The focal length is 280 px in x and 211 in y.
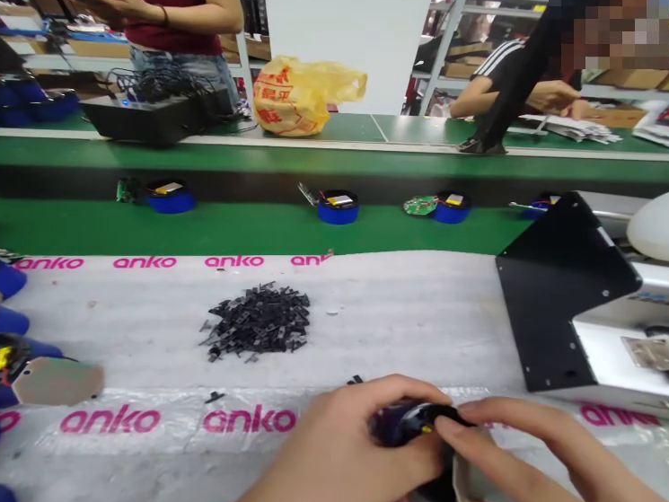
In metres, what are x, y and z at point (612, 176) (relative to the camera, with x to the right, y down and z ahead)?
(0.781, -0.281, 0.762)

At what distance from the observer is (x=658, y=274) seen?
0.539ft

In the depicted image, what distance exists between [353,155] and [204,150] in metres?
0.327

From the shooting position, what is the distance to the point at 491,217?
0.442 m

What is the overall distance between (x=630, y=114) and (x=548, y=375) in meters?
2.563

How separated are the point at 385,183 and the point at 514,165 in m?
0.331

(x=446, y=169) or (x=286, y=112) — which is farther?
(x=446, y=169)

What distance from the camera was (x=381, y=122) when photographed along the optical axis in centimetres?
162.0

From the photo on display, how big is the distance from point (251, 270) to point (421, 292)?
18.6cm

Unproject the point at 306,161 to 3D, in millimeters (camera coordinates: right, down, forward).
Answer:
(-64, -273, 628)

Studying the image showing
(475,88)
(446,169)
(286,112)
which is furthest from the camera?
(475,88)

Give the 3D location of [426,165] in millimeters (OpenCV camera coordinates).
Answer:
(219, -272, 653)

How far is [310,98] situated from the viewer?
573 millimetres

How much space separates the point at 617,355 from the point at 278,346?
248 mm

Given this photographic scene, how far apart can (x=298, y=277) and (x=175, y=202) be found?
24.1cm

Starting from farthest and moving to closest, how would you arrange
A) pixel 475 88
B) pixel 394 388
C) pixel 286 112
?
pixel 475 88
pixel 286 112
pixel 394 388

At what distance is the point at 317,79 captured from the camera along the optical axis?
1.803 ft

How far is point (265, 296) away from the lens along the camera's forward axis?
0.285 m

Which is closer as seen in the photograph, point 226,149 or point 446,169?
point 226,149

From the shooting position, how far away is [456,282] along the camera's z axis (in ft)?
1.001

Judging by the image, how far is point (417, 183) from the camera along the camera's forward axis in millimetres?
709

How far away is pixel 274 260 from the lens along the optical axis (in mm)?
327
